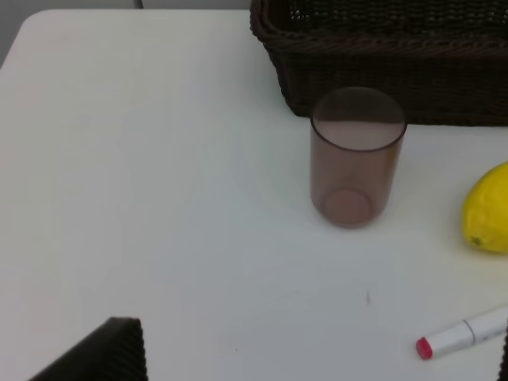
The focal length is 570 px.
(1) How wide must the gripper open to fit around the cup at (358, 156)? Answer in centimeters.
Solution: 6.2cm
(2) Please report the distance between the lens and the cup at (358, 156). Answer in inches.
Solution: 15.0in
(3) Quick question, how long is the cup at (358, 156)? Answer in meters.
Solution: 0.110m
